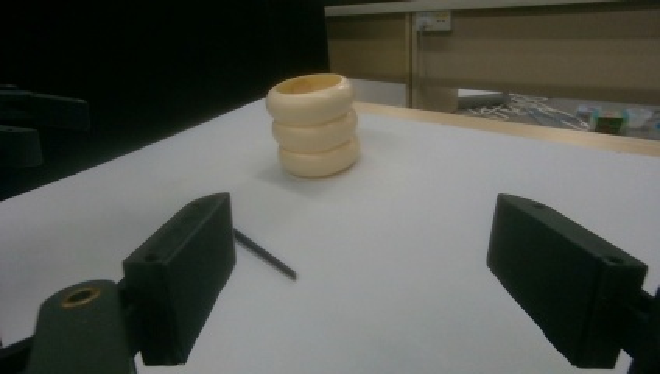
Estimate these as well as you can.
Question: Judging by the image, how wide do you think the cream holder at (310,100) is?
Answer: 9.6 cm.

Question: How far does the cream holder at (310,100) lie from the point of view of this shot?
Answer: 34.7 cm.

